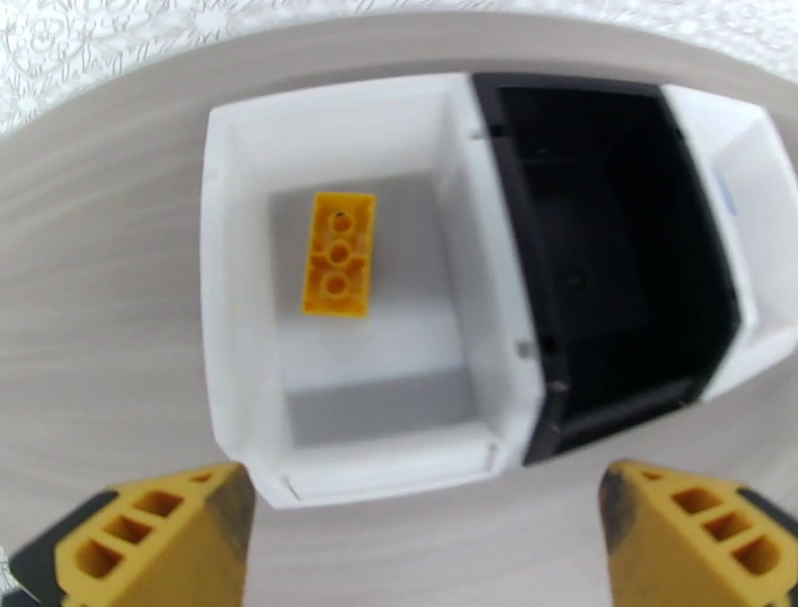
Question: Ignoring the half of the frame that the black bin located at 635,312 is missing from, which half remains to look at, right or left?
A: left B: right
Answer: B: right

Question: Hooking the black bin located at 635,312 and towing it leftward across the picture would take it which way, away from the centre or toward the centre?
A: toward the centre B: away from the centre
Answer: A: toward the centre

